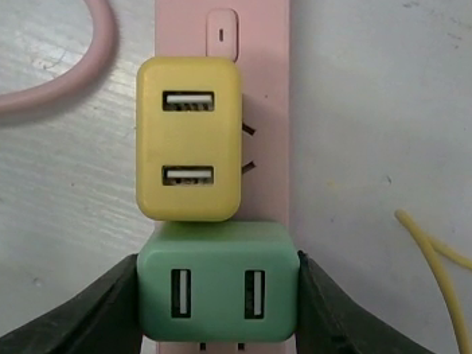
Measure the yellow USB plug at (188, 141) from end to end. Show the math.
Actual size ≈ 3.8 cm
Endpoints: (188, 58), (188, 220)
Apparent size = 220 - 58 = 162 px
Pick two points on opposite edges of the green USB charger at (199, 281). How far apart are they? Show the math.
Actual size ≈ 3.8 cm
Endpoints: (139, 281), (296, 281)
Apparent size = 296 - 139 = 157 px
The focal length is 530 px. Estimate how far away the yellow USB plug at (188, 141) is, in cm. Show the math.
Depth = focal length * actual size / apparent size = 530 * 3.8 / 162 = 12.4 cm
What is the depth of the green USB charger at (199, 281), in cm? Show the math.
Depth = focal length * actual size / apparent size = 530 * 3.8 / 157 = 12.8 cm
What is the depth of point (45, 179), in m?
0.199
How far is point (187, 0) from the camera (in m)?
0.163
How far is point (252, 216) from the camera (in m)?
0.171
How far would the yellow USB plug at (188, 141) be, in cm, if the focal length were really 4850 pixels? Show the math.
Depth = focal length * actual size / apparent size = 4850 * 3.8 / 162 = 113.8 cm
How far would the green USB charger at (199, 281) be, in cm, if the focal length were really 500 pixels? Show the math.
Depth = focal length * actual size / apparent size = 500 * 3.8 / 157 = 12.1 cm
